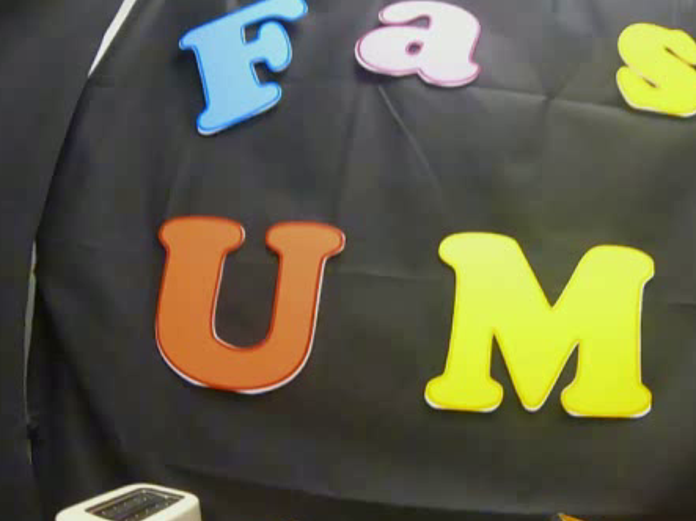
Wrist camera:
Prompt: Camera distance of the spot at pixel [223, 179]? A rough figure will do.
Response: 83 cm

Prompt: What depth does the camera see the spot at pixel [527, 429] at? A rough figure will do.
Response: 63 cm

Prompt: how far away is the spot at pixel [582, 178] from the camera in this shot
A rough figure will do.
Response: 73 cm

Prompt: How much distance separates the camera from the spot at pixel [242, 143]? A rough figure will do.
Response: 85 cm

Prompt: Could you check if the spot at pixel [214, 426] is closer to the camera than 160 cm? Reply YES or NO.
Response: YES

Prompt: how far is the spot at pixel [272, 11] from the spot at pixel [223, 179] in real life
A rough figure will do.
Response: 45 cm

